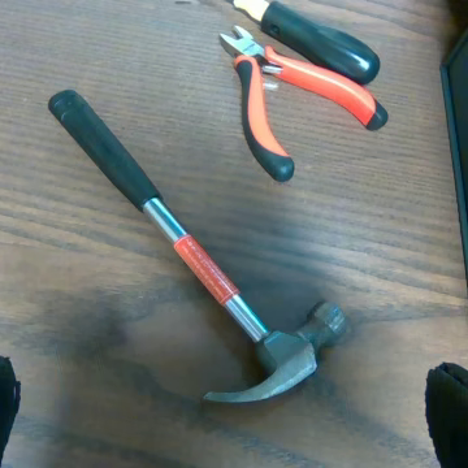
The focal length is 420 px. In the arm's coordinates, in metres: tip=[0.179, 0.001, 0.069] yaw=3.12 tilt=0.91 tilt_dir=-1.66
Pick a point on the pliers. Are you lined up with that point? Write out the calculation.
Pliers: at (297, 72)
Going straight down, the gripper lands at: (203, 407)
Gap right in the picture ≈ 0.047 m
Gap up in the picture ≈ 0.178 m
Picture right, in the arm's axes = (cos(yaw), sin(yaw)) = (cos(3.12), sin(3.12)) = (-1.000, 0.022)
Picture up, in the arm's axes = (-sin(yaw), cos(yaw)) = (-0.022, -1.000)
Move = gap right × picture right + gap up × picture up = 0.047 × (-1.000, 0.022) + 0.178 × (-0.022, -1.000) = (-0.051, -0.177) m
Goal = tip + move = (0.179, 0.001) + (-0.051, -0.177) = (0.128, -0.176) m
Distance to move = √((-0.051)² + (-0.177)²) = 0.184 m
Lined up (within 0.02 m)? 0.184 ≥ 0.02, so no
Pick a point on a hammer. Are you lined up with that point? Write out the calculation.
Hammer: at (286, 350)
Going straight down, the gripper lands at: (203, 407)
Gap right in the picture ≈ 0.032 m
Gap up in the picture ≈ 0.021 m
Picture right, in the arm's axes = (cos(yaw), sin(yaw)) = (cos(3.12), sin(3.12)) = (-1.000, 0.022)
Picture up, in the arm's axes = (-sin(yaw), cos(yaw)) = (-0.022, -1.000)
Move = gap right × picture right + gap up × picture up = 0.032 × (-1.000, 0.022) + 0.021 × (-0.022, -1.000) = (-0.032, -0.020) m
Goal = tip + move = (0.179, 0.001) + (-0.032, -0.020) = (0.147, -0.019) m
Distance to move = √((-0.032)² + (-0.020)²) = 0.038 m
Lined up (within 0.02 m)? 0.038 ≥ 0.02, so no
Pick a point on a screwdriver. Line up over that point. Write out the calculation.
Screwdriver: at (334, 51)
Going straight down, the gripper lands at: (203, 407)
Gap right in the picture ≈ 0.069 m
Gap up in the picture ≈ 0.191 m
Picture right, in the arm's axes = (cos(yaw), sin(yaw)) = (cos(3.12), sin(3.12)) = (-1.000, 0.022)
Picture up, in the arm's axes = (-sin(yaw), cos(yaw)) = (-0.022, -1.000)
Move = gap right × picture right + gap up × picture up = 0.069 × (-1.000, 0.022) + 0.191 × (-0.022, -1.000) = (-0.073, -0.189) m
Goal = tip + move = (0.179, 0.001) + (-0.073, -0.189) = (0.106, -0.188) m
Distance to move = √((-0.073)² + (-0.189)²) = 0.203 m
Lined up already (within 0.02 m)? 0.203 ≥ 0.02, so no
